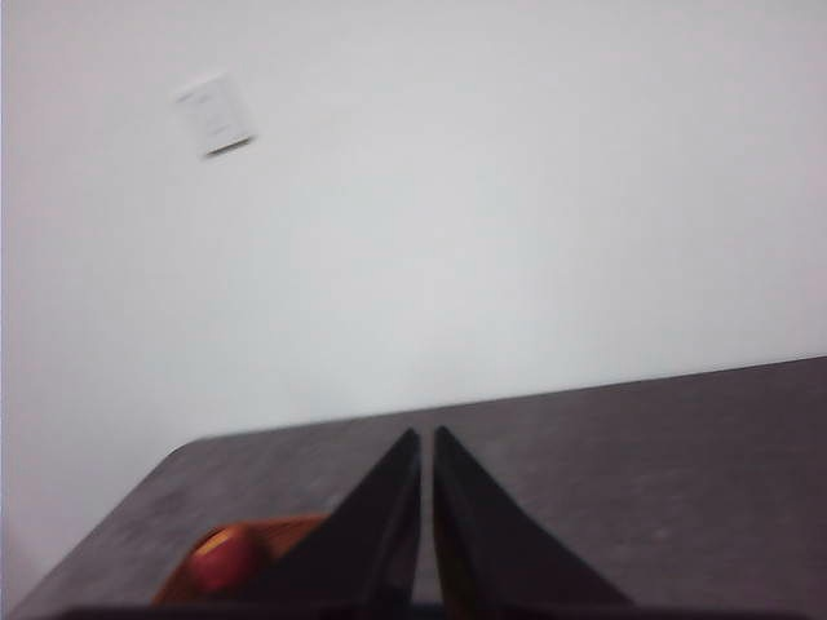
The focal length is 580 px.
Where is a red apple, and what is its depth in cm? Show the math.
Position in the image: (228, 558)
Edges: (209, 537), (239, 582)
Span in the image = √((239 − 209)² + (582 − 537)²) = 54 px
Physical span ≈ 6.1 cm
Distance from the camera = focal length × physical span / span in the image = 580 × 6.1 / 54 = 65.5 cm
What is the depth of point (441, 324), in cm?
83.5
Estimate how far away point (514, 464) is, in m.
0.718
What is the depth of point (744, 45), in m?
0.604
